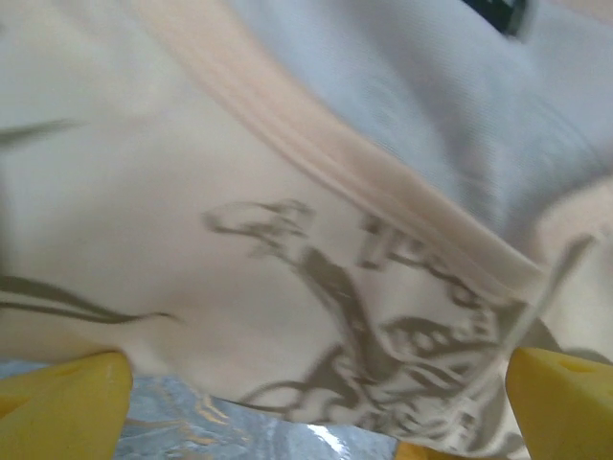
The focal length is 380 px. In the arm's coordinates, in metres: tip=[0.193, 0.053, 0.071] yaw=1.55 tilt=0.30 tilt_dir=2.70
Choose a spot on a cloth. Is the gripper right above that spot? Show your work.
Cloth: at (207, 224)
Spot straight below the gripper: (315, 368)
Offset right in the image ≈ -0.025 m
Offset up in the image ≈ 0.037 m
Image right, in the arm's axes = (cos(yaw), sin(yaw)) = (cos(1.55), sin(1.55)) = (0.021, 1.000)
Image up, in the arm's axes = (-sin(yaw), cos(yaw)) = (-1.000, 0.021)
Move = offset right × image right + offset up × image up = -0.025 × (0.021, 1.000) + 0.037 × (-1.000, 0.021) = (-0.038, -0.024) m
Goal = tip + move = (0.193, 0.053) + (-0.038, -0.024) = (0.155, 0.029) m
Distance to move = √((-0.038)² + (-0.024)²) = 0.045 m
Lined up (within 0.02 m)? 0.045 ≥ 0.02, so no
